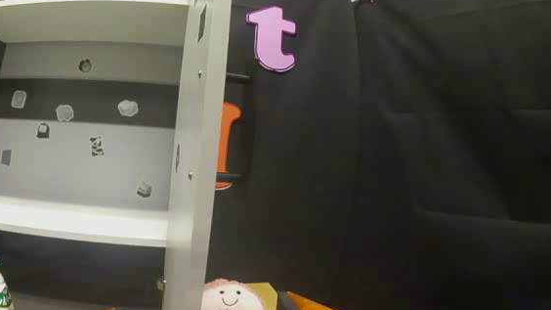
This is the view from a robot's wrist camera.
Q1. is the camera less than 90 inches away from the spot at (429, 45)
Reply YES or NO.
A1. YES.

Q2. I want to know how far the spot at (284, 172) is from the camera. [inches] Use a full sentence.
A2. The spot at (284, 172) appears at a camera distance of 43.0 inches.

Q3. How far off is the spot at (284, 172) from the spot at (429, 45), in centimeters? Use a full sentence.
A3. The vector from the spot at (429, 45) to the spot at (284, 172) has a length of 76.9 centimeters.

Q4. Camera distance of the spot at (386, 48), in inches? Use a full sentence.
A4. The depth of the spot at (386, 48) is 44.7 inches.

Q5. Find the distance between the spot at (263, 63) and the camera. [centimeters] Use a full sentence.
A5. The z-distance from the camera to the spot at (263, 63) is 106.5 centimeters.

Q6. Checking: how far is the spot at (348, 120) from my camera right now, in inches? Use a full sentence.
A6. Along the camera's viewing axis, the spot at (348, 120) is 46.5 inches out.

